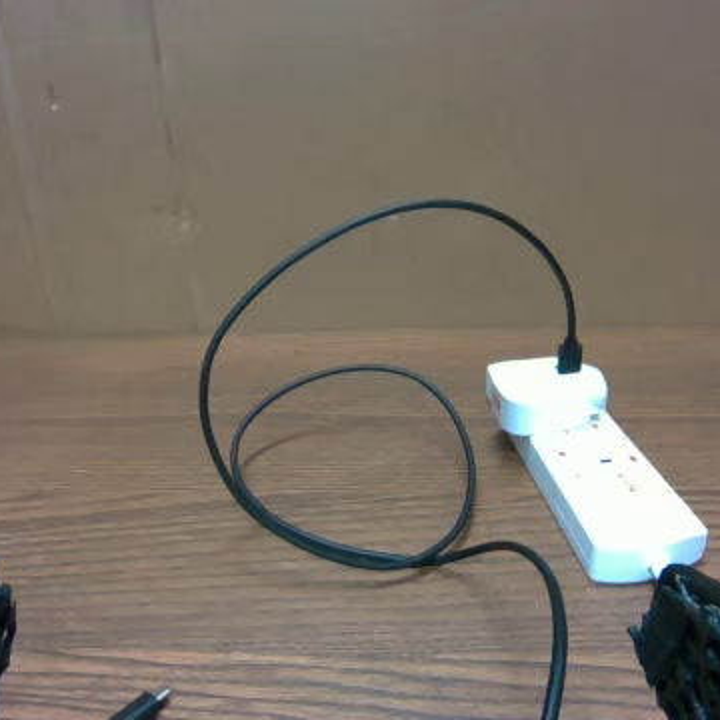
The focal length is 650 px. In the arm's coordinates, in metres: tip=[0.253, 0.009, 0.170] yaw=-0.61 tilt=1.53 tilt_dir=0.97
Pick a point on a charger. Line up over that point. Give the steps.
Charger: at (633, 529)
Where the gripper would land: below the image
Gap right in the image ≈ 0.142 m
Gap up in the image ≈ 0.187 m
Image right, in the arm's axes = (cos(yaw), sin(yaw)) = (cos(-0.61), sin(-0.61)) = (0.820, -0.573)
Image up, in the arm's axes = (-sin(yaw), cos(yaw)) = (0.573, 0.820)
Move = gap right × image right + gap up × image up = 0.142 × (0.820, -0.573) + 0.187 × (0.573, 0.820) = (0.224, 0.072) m
New position = tip + move = (0.253, 0.009) + (0.224, 0.072) = (0.477, 0.081) m
Distance to move = √(0.224² + 0.072²) = 0.235 m
Lined up before the move (within 0.02 m)? 0.235 ≥ 0.02, so no
